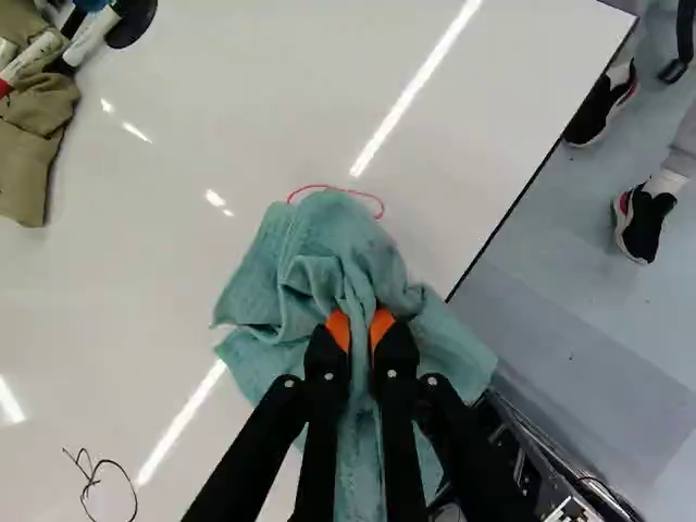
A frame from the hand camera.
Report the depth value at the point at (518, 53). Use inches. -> 8.0 in
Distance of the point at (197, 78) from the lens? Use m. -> 0.277 m
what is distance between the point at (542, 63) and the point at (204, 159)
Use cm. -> 31.3 cm
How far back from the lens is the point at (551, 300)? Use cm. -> 86.1 cm
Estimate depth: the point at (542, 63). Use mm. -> 199 mm
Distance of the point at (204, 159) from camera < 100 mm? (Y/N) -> N
